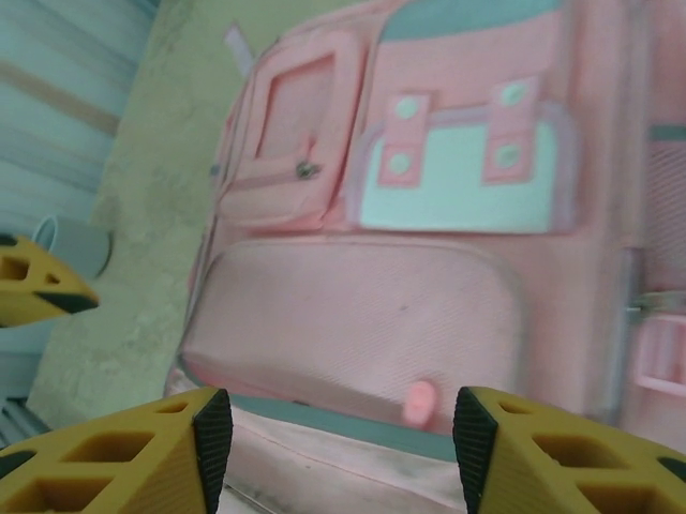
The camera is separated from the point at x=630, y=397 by 17 centimeters.
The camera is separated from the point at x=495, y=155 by 20 centimeters.
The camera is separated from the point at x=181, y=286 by 47 centimeters.
